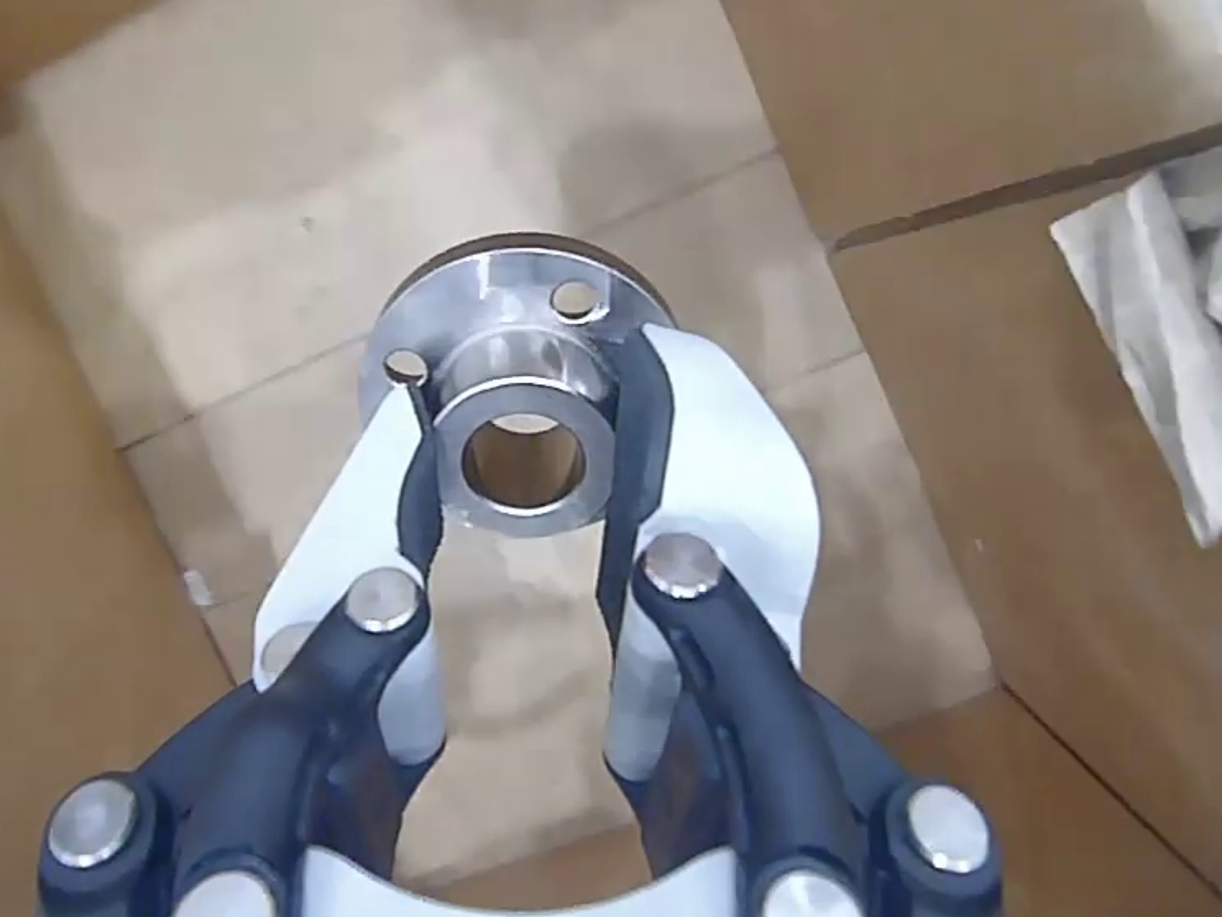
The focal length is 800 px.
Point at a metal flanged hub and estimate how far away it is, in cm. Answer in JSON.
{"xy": [508, 327], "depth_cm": 12.4}
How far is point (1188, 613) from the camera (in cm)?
11.7
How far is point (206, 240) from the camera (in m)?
0.239
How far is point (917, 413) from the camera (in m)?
0.210
